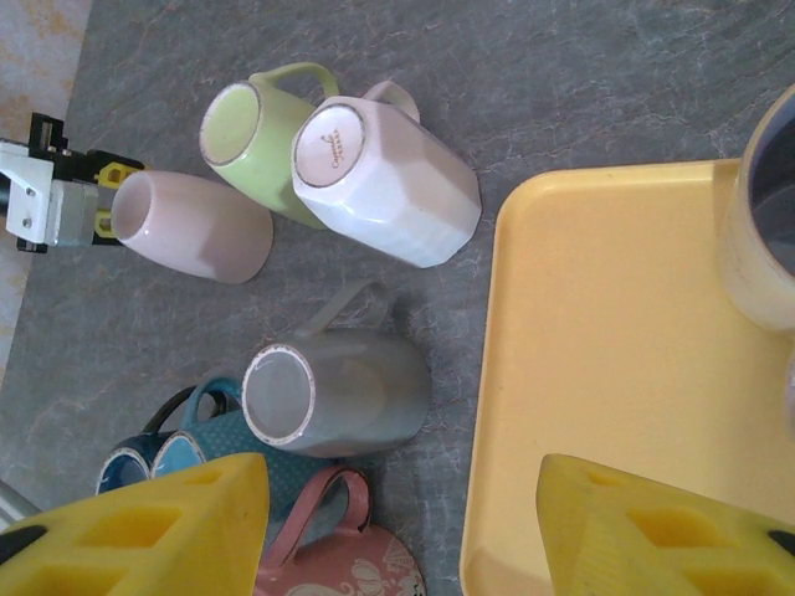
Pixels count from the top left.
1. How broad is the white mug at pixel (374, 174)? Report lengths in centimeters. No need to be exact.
Approximately 8cm
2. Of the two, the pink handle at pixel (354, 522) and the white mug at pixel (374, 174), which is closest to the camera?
The white mug
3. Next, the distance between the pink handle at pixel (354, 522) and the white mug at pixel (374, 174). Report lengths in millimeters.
Approximately 219mm
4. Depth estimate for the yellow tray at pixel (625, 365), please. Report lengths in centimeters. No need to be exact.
Approximately 26cm
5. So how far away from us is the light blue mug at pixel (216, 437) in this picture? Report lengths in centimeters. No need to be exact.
Approximately 29cm
